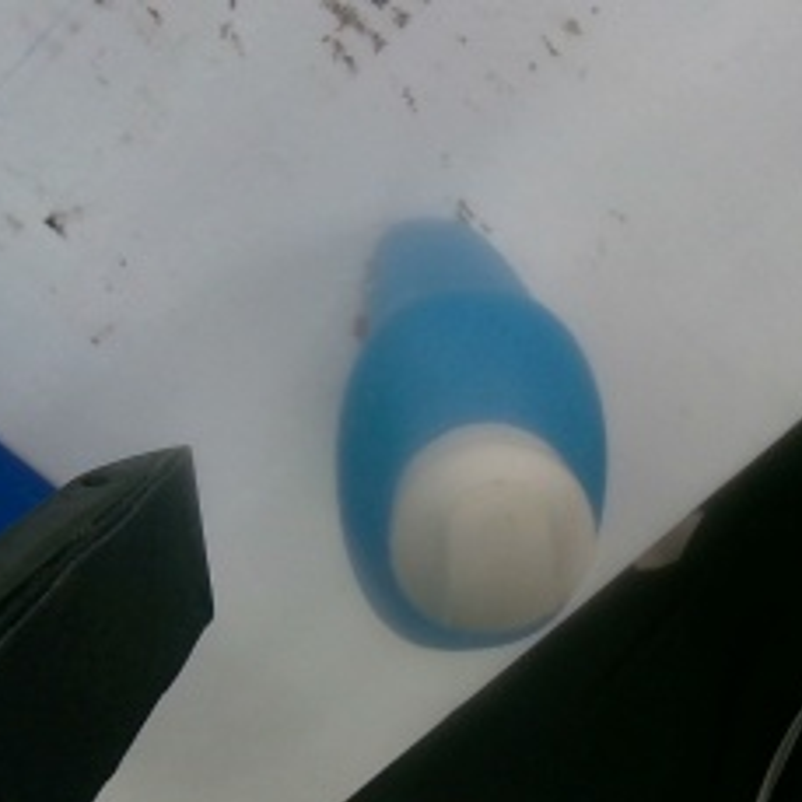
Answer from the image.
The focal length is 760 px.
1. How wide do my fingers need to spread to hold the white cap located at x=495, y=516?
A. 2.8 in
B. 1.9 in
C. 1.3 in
C
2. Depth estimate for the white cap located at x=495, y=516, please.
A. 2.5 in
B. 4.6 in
B
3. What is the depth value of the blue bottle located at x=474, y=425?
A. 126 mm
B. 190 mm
A
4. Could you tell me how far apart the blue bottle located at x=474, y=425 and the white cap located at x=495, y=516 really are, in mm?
17 mm.
